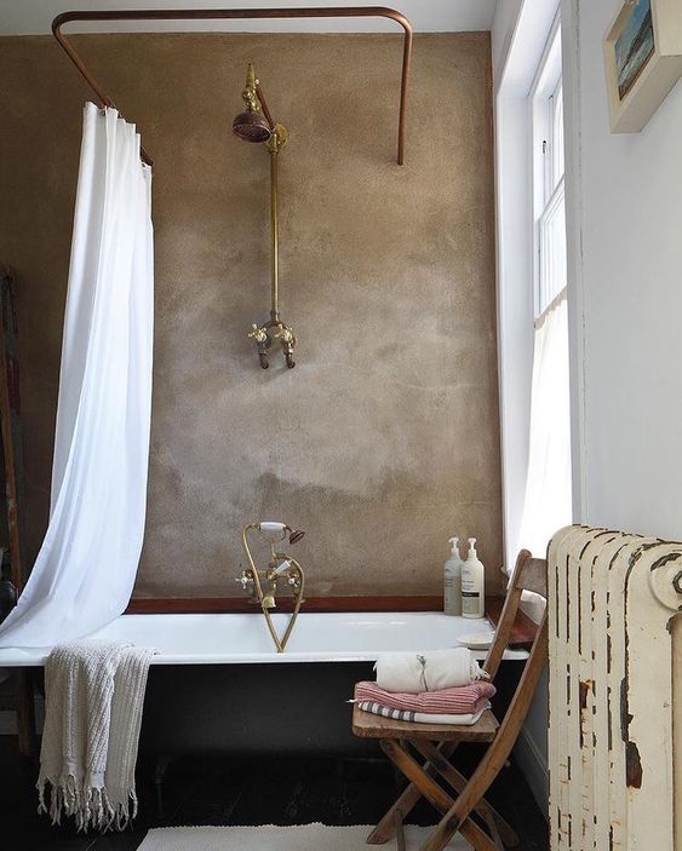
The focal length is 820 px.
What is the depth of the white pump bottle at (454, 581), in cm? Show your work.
Edges: (454, 536), (451, 615)
Physical size ≈ 31.6 cm
Size in the image = √((454 − 451)² + (615 − 536)²) = 79 px
Distance = focal length × physical size ÷ size in the image = 820 × 31.6 ÷ 79 = 328.0 cm
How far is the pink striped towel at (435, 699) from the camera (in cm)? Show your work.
Edges: (353, 697), (491, 697)
Physical size ≈ 35.9 cm
Size in the image = 491 − 353 = 138 px
Distance = focal length × physical size ÷ size in the image = 820 × 35.9 ÷ 138 = 213.3 cm
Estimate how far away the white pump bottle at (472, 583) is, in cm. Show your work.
Edges: (472, 537), (472, 618)
Physical size ≈ 32.0 cm
Size in the image = 618 − 537 = 81 px
Distance = focal length × physical size ÷ size in the image = 820 × 32.0 ÷ 81 = 324.0 cm
